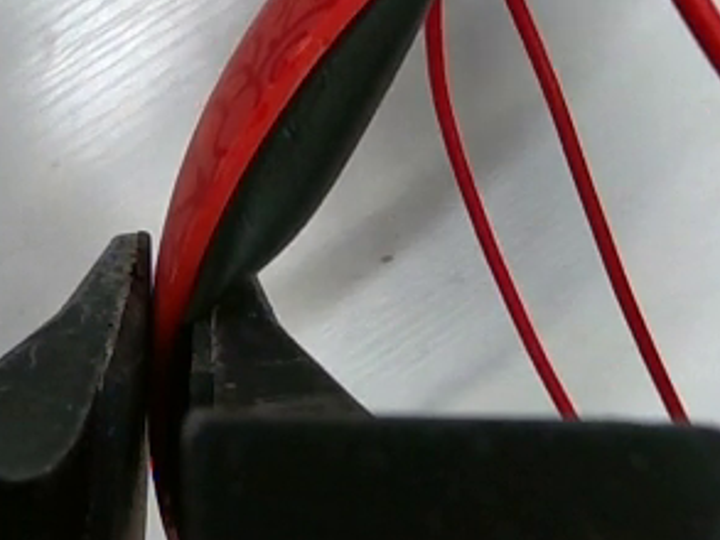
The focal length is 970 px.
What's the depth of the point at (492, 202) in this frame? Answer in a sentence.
The distance from the camera to the point at (492, 202) comes out to 11.1 inches.
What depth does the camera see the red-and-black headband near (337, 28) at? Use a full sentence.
The distance from the camera to the red-and-black headband near (337, 28) is 4.1 inches.
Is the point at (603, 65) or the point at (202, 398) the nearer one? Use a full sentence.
Between the point at (603, 65) and the point at (202, 398), the lens is nearest to the point at (202, 398).
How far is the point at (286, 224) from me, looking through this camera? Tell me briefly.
The camera depth at the point at (286, 224) is 4.5 inches.
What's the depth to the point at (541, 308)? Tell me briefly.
The depth of the point at (541, 308) is 12.2 inches.
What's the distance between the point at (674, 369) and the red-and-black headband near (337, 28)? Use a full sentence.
The segment joining the point at (674, 369) and the red-and-black headband near (337, 28) has a length of 11.0 inches.
